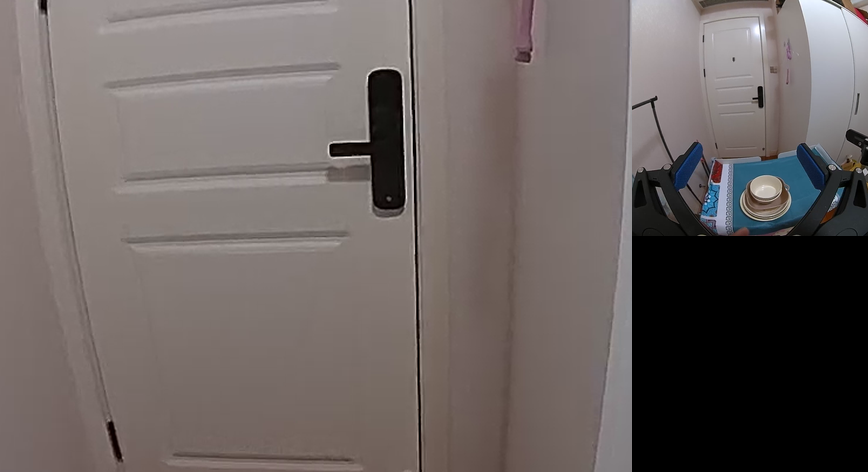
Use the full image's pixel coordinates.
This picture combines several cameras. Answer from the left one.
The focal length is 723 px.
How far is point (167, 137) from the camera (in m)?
1.476
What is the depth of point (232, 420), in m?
1.730
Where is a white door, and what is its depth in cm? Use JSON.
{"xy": [227, 60], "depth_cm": 141.7}
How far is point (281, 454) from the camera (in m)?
1.767
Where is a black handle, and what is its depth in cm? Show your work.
Location: (379, 141)
Endpoints: (330, 144), (404, 141)
Size in pixels = √((404 − 330)² + (144 − 141)²) = 74 px
Physical size ≈ 15.3 cm
Depth = focal length × physical size / size in pixels = 723 × 15.3 / 74 = 149.5 cm
